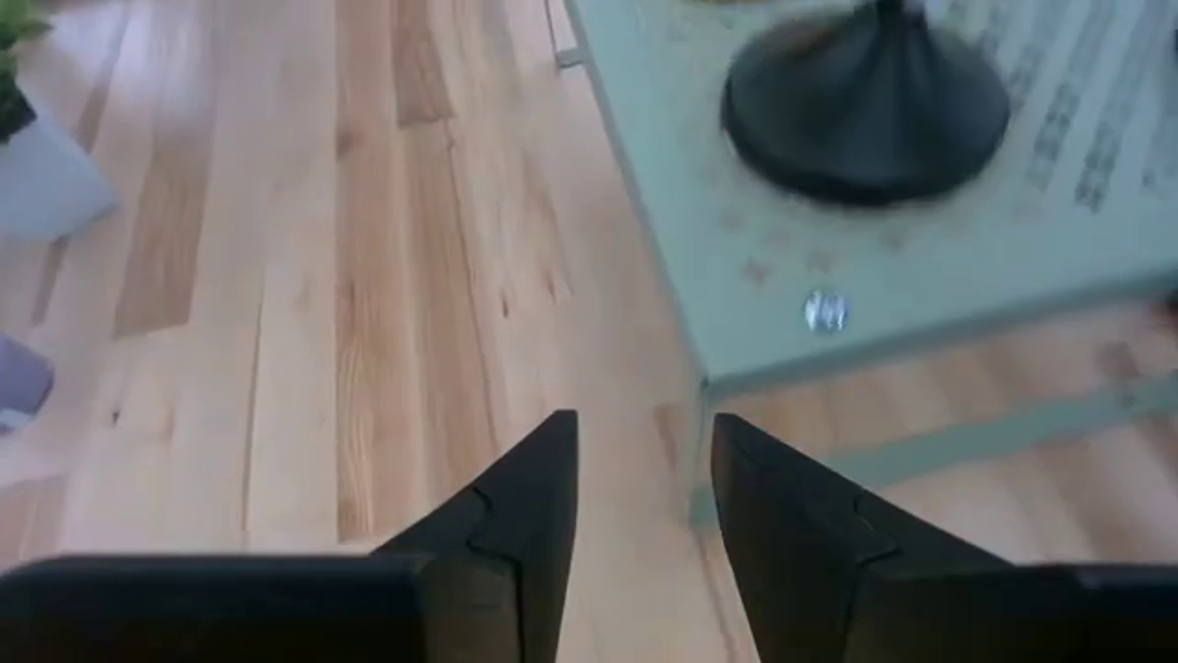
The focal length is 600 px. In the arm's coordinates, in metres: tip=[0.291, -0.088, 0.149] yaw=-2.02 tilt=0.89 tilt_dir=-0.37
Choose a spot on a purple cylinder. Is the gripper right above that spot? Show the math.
Purple cylinder: at (34, 383)
Where the gripper would land: (653, 577)
Gap right in the picture: about -0.327 m
Gap up in the picture: about 0.100 m
Picture right, in the arm's axes = (cos(yaw), sin(yaw)) = (cos(-2.02), sin(-2.02)) = (-0.434, -0.901)
Picture up, in the arm's axes = (-sin(yaw), cos(yaw)) = (0.901, -0.434)
Move = gap right * picture right + gap up * picture up = -0.327 * (-0.434, -0.901) + 0.100 * (0.901, -0.434) = (0.232, 0.251) m
Target = tip + move = (0.291, -0.088) + (0.232, 0.251) = (0.523, 0.163) m
Distance to move = sqrt(0.232^2 + 0.251^2) = 0.342 m
Lined up (within 0.02 m)? 0.342 >= 0.02, so no
